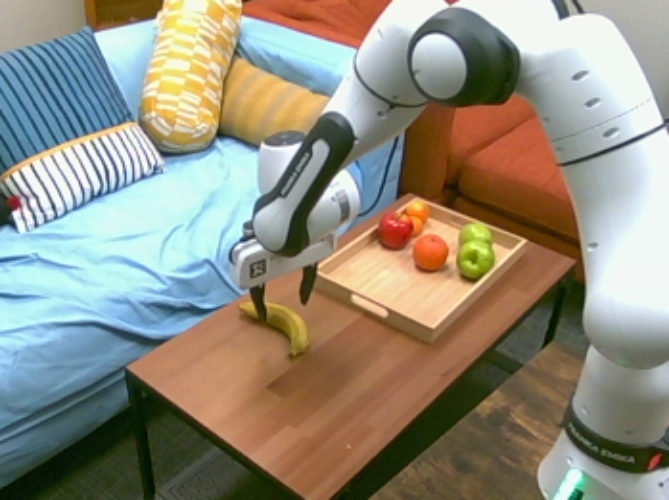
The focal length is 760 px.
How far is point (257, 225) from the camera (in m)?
1.110
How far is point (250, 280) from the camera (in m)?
1.271
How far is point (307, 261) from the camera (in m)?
1.324
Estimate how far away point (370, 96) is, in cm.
94.7
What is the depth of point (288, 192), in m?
1.053
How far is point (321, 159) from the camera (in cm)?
100.0
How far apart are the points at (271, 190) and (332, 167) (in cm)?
20.9
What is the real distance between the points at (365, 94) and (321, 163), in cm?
10.7
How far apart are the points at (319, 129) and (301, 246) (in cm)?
18.2
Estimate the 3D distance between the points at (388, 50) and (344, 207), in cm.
28.5
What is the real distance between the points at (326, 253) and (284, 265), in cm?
8.9
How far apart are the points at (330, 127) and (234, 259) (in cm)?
34.7
